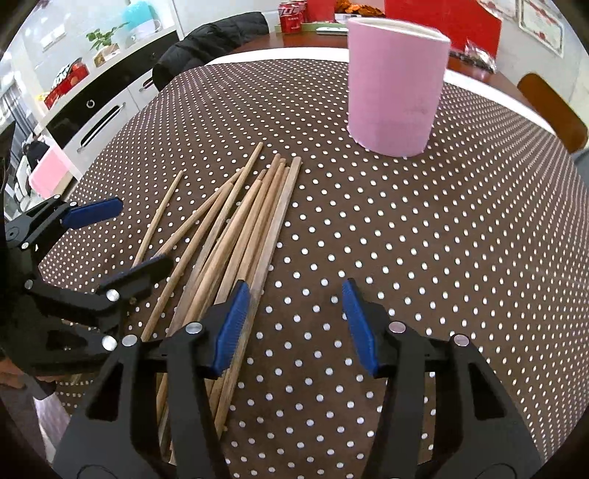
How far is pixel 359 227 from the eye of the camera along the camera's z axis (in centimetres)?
14.7

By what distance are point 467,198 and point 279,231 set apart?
0.154 meters

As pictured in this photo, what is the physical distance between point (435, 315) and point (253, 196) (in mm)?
149

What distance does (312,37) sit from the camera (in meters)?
0.452

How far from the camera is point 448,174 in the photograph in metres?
0.161

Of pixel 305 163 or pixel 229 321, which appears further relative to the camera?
pixel 305 163

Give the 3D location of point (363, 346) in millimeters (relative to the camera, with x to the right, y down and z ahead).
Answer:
(25, 44, 73)

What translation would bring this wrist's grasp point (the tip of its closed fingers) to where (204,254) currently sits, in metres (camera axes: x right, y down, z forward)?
(-0.062, -0.019, 0.015)

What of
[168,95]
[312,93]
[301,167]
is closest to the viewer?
[301,167]

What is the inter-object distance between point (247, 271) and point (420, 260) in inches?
4.34

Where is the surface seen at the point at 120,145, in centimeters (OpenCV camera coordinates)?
(-27.4, -12.8, 26.0)

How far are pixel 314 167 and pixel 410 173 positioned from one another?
3.16 inches

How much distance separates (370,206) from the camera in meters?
0.154

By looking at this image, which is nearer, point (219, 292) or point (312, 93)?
point (219, 292)

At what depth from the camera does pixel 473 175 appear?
0.521 feet

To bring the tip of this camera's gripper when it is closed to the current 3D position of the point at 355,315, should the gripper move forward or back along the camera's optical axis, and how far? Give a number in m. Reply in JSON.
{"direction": "back", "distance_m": 0.040}

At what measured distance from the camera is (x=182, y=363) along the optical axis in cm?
5.5

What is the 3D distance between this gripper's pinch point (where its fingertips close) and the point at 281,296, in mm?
11

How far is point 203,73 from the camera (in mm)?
349

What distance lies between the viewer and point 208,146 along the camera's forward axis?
212mm

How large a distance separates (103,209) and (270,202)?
14.5 centimetres

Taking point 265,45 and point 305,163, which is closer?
point 305,163

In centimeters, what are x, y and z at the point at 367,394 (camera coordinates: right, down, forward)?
(3.9, 9.0, 9.4)

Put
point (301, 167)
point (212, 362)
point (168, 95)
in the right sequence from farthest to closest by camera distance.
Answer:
point (168, 95)
point (301, 167)
point (212, 362)

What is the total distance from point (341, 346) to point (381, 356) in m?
0.053

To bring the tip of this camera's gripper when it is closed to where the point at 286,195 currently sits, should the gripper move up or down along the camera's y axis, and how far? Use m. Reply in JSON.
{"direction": "up", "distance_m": 0.060}

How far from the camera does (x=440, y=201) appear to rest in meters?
0.149
